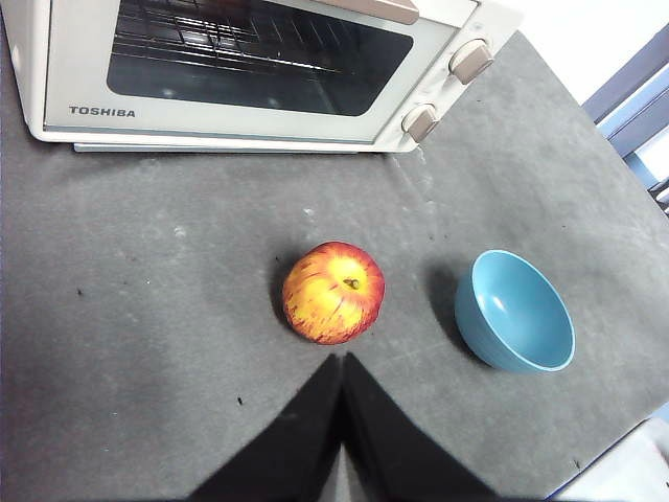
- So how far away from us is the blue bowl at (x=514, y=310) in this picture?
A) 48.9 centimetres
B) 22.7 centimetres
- A
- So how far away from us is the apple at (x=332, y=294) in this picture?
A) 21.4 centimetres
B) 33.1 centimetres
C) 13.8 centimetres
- B
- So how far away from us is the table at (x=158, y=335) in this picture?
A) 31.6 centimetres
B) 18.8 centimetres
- A
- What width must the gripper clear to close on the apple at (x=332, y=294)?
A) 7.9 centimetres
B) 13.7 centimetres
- A
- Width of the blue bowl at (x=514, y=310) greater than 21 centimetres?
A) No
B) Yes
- A
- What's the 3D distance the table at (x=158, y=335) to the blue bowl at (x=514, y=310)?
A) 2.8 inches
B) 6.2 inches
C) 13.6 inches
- C
